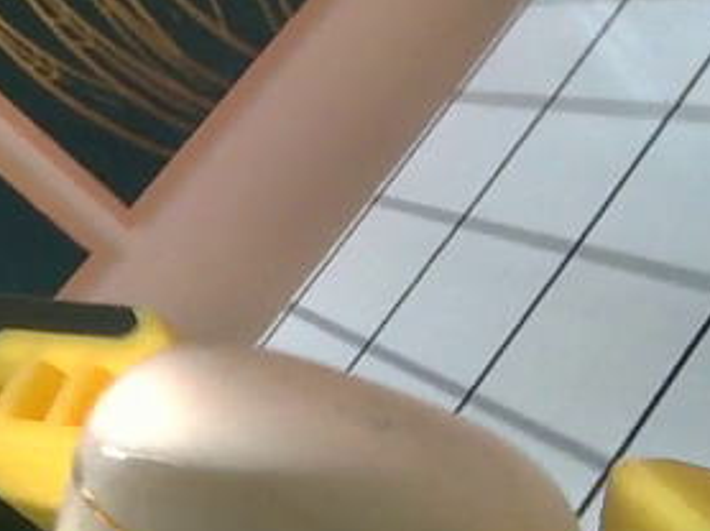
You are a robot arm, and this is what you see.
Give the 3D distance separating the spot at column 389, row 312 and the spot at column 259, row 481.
Around 21.9 in, point to point.

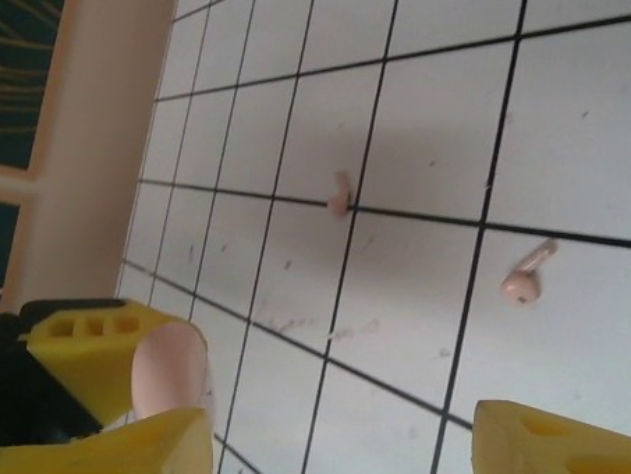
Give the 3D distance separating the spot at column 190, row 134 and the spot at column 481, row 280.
Around 15.7 in, point to point.

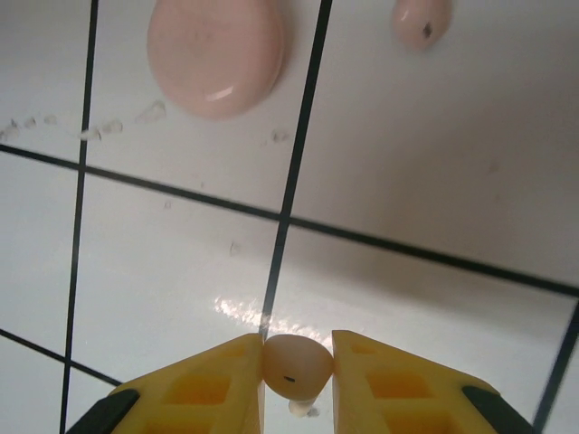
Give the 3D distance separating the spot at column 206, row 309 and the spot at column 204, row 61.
Around 3.8 in, point to point.

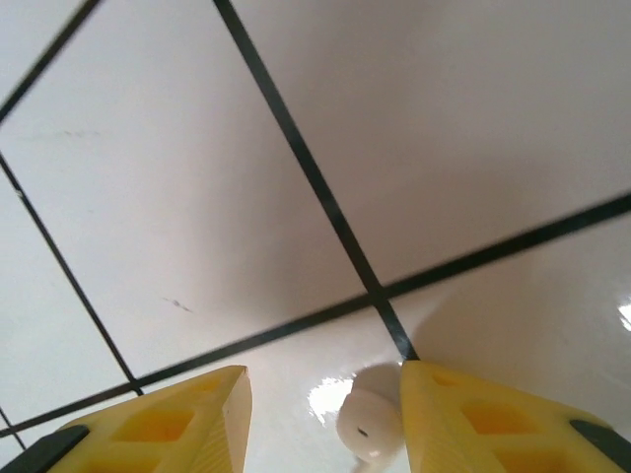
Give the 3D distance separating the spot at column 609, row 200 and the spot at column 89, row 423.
Around 3.9 in, point to point.

